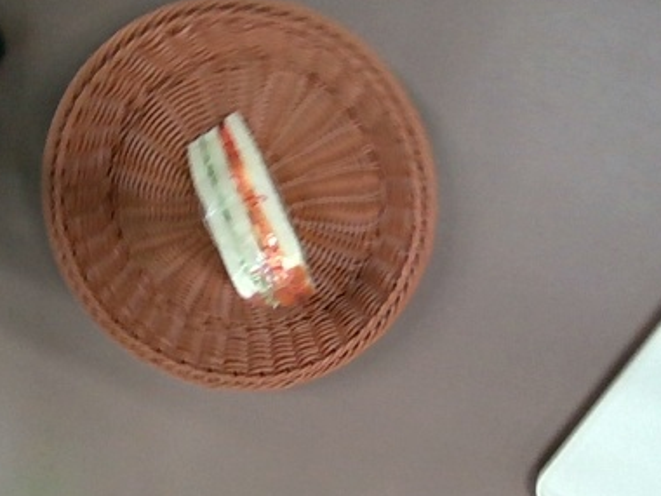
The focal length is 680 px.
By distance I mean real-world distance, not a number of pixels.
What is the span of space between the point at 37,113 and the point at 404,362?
14.56 inches

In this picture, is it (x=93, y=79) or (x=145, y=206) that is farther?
(x=145, y=206)

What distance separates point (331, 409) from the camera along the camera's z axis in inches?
23.66

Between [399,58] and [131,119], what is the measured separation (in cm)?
21.1

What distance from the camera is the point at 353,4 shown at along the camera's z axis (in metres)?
0.512

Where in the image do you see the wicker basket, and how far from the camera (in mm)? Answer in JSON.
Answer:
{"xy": [112, 251], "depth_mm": 544}

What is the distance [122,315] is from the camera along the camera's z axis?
53.5cm

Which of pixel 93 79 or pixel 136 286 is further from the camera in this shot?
pixel 136 286

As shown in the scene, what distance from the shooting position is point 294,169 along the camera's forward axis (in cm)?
53.2

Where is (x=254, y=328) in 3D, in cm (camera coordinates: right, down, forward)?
(-6.4, 6.8, 56.3)

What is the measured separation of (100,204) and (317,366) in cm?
21.7

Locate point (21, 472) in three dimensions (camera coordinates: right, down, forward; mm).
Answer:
(-309, 224, 642)

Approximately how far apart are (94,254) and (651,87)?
440mm

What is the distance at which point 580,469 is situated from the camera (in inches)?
23.50

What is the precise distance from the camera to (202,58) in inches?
20.15

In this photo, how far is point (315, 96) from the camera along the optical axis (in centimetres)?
51.7

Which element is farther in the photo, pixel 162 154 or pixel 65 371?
pixel 65 371

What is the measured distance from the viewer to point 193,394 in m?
0.607
